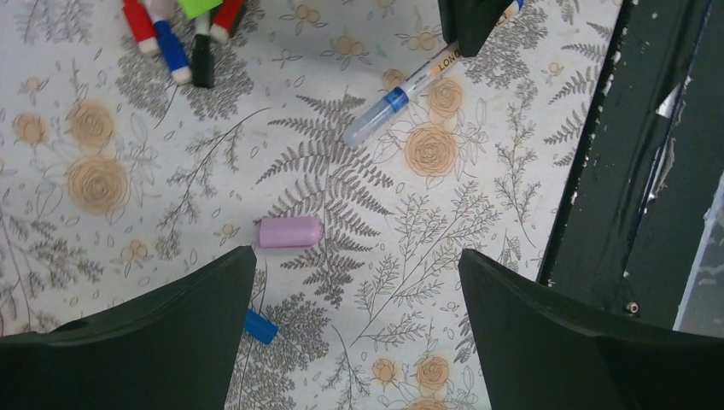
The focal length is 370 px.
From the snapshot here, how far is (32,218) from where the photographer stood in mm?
250

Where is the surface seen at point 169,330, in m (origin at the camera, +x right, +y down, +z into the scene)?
(-0.045, 0.028, 0.084)

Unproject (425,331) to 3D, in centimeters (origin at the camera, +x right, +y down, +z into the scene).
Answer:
(4.9, 9.6, 28.7)

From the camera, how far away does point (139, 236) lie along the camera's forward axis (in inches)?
10.17

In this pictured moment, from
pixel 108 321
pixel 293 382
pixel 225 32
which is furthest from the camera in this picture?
pixel 293 382

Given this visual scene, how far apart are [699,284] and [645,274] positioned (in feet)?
0.172

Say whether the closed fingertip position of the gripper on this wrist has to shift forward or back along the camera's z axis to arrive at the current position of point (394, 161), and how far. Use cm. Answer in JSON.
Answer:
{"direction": "forward", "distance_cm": 12.4}

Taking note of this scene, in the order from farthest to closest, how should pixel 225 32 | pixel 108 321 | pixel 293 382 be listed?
pixel 293 382 > pixel 225 32 > pixel 108 321

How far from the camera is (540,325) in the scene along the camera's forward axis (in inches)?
3.29

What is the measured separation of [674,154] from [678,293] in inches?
4.58

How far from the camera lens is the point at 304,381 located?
280 mm

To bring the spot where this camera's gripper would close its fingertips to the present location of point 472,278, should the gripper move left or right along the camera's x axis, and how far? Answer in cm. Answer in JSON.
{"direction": "right", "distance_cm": 4.2}

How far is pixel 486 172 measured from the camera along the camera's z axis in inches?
11.08

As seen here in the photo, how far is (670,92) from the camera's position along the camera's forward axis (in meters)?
0.290

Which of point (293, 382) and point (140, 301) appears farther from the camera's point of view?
point (293, 382)

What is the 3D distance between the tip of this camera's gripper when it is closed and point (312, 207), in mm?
127

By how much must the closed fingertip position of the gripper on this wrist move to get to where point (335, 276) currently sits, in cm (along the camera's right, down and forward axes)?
(-1.9, 3.2, 12.7)

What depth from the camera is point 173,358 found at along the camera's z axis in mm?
85

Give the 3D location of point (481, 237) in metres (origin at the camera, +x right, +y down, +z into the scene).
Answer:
(0.092, 0.022, 0.286)

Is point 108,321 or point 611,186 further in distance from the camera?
point 611,186

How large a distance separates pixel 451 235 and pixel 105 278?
0.254 m

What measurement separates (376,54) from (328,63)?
0.036 m

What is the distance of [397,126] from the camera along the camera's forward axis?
0.271m

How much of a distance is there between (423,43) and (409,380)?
258mm

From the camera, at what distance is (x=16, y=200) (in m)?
0.248

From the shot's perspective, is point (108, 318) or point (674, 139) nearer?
point (108, 318)

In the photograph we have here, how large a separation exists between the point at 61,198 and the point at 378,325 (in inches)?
9.56
